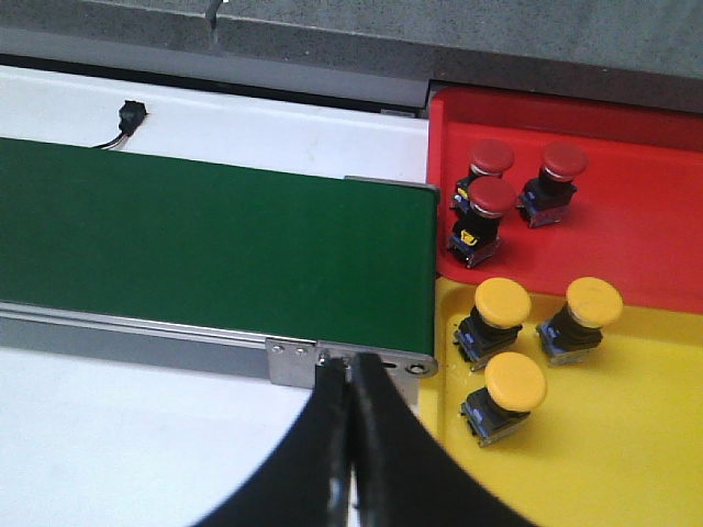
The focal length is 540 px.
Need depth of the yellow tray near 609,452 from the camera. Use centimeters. 38.4
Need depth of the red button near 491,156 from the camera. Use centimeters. 45.4
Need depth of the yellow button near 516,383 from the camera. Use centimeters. 33.2
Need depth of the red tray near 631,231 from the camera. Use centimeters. 51.1
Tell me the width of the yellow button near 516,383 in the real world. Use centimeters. 3.6
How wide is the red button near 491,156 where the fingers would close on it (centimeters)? 3.5
